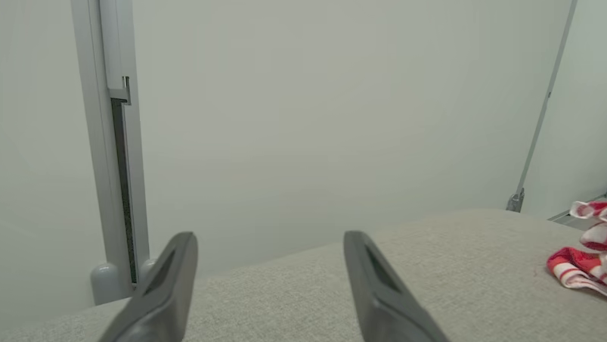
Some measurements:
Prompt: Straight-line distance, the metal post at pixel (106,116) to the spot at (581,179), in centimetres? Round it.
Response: 146 cm

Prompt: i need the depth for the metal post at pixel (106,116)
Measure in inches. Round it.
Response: 19 in

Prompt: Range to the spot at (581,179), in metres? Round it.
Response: 1.30 m

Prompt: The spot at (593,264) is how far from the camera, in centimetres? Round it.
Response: 31 cm

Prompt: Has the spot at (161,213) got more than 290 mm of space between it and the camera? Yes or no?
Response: yes

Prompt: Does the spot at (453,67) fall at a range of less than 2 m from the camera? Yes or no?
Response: yes

